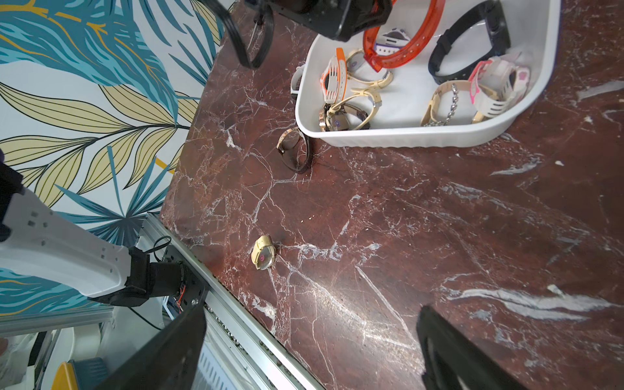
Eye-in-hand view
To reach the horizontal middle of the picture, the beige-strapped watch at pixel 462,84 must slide left.
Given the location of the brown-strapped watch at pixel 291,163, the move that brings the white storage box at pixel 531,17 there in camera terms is 0.23 m to the left, 0.10 m down and 0.18 m forward.
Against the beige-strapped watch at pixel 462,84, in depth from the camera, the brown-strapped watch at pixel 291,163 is farther.
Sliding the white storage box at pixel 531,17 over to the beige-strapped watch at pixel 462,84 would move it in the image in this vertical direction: down.
